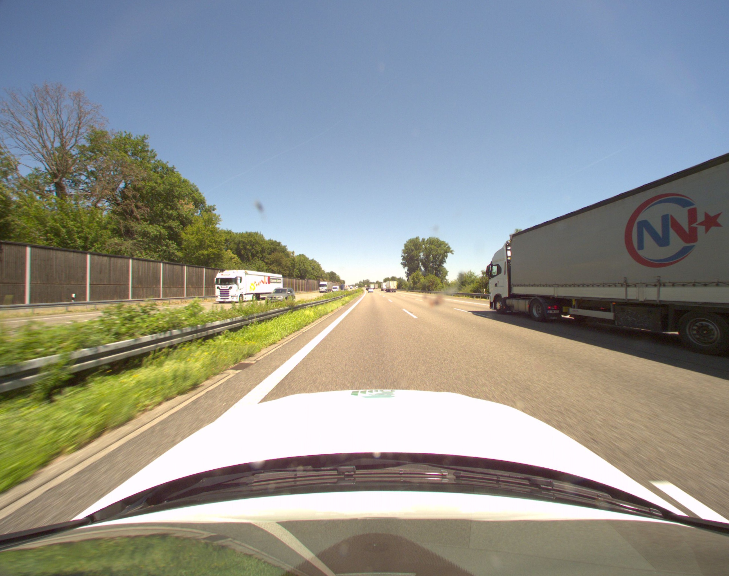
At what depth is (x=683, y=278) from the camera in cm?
619

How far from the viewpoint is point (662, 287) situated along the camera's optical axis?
6.63 m

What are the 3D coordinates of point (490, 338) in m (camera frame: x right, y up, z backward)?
(3.52, -1.49, -7.95)

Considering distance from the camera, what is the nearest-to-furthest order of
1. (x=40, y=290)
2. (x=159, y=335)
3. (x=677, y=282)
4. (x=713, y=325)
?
(x=159, y=335) < (x=713, y=325) < (x=677, y=282) < (x=40, y=290)

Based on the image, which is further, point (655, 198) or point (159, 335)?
point (655, 198)

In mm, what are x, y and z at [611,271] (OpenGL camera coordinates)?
(7166, 428, -8080)

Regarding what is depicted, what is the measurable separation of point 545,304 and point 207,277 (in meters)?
42.9

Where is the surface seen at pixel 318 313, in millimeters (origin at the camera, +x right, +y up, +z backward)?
(-2816, -1445, -14948)

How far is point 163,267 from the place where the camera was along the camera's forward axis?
1254 inches

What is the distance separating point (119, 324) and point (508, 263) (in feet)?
50.2

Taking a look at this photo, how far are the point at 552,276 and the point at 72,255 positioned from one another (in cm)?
3333

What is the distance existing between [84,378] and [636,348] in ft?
35.5

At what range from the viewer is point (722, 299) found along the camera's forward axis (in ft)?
18.1

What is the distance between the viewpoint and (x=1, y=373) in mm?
3034

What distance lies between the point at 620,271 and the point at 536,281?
13.2ft

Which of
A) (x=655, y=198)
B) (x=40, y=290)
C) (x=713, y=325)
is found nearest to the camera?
(x=713, y=325)

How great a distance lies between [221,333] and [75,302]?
22.0m

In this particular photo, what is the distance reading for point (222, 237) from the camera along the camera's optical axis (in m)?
41.9

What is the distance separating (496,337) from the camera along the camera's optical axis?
321 inches

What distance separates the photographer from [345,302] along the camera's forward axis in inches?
1138

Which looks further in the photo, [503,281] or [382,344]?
[503,281]

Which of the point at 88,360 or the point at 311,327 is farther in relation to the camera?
the point at 311,327

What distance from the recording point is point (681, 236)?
625cm
